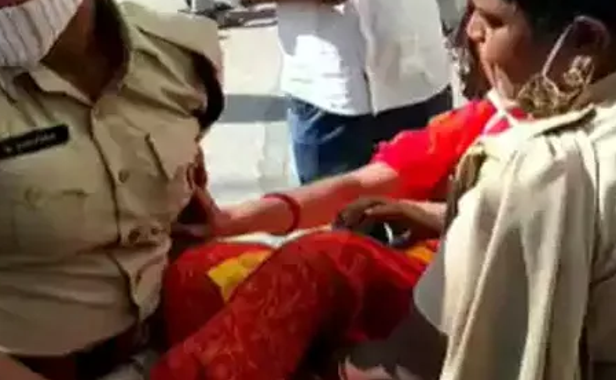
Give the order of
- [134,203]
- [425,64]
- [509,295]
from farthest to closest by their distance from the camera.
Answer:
[425,64] > [134,203] > [509,295]

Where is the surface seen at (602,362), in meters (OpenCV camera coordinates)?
(0.30, 0.17, 1.55)

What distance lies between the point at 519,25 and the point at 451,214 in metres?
0.21

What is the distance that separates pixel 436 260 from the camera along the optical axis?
160 cm

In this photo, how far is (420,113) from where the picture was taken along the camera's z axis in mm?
2815

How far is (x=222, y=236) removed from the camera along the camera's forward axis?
2.01 meters

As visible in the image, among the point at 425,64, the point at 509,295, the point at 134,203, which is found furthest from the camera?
the point at 425,64

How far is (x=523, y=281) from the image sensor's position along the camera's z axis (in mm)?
1495

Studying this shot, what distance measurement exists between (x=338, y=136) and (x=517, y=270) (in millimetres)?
1296

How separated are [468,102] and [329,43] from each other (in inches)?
28.8

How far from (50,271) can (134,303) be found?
0.12 metres

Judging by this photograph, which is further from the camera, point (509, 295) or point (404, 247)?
point (404, 247)

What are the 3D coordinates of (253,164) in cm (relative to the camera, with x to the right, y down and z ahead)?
(-18, -8, 508)

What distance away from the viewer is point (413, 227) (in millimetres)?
1974

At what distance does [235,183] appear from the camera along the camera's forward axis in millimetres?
4897

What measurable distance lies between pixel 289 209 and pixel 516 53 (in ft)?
1.98

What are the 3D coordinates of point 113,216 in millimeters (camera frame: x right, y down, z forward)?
(-221, 30, 1763)

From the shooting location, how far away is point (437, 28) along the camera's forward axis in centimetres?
286

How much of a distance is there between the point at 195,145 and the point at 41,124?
0.23 metres

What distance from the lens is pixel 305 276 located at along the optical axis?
1764 millimetres

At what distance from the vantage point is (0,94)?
1688mm

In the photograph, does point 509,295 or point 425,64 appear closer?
point 509,295
